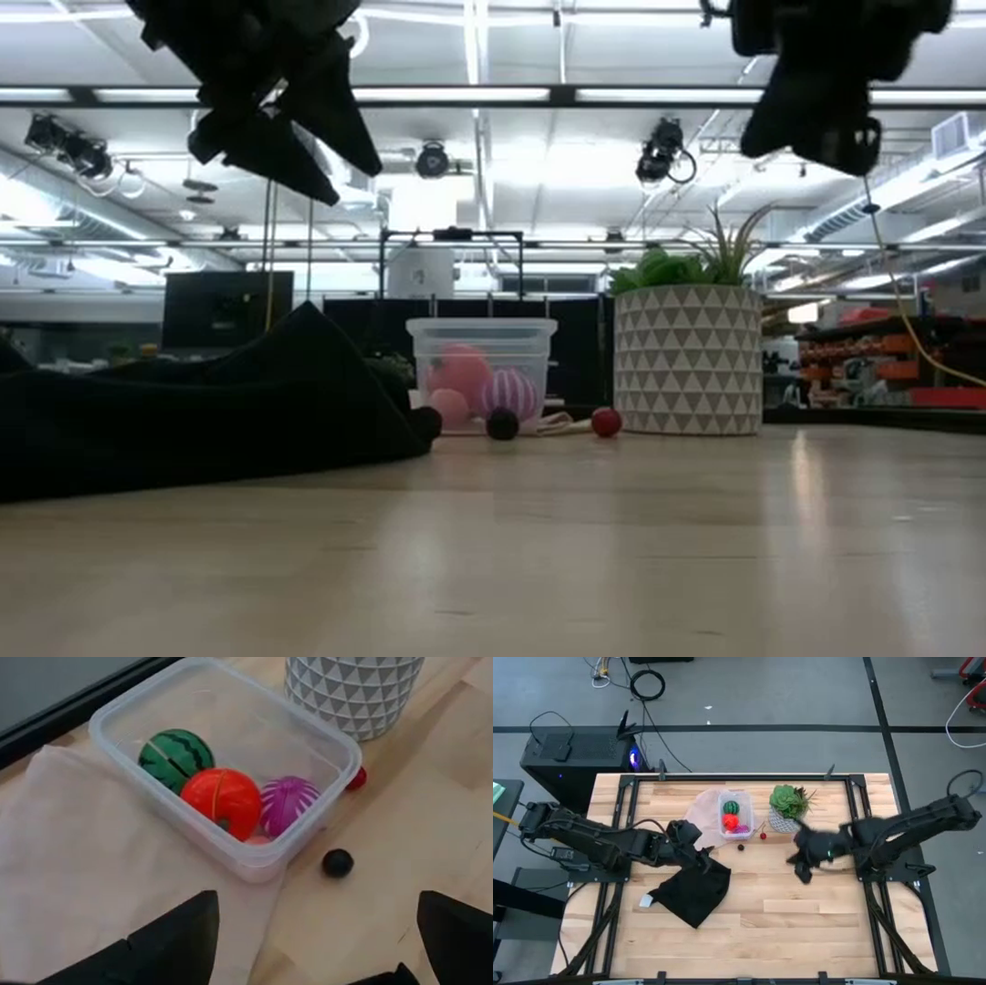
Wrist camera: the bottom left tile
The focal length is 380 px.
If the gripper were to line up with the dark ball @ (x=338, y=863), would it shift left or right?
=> right
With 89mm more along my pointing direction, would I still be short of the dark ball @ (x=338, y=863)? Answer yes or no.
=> yes
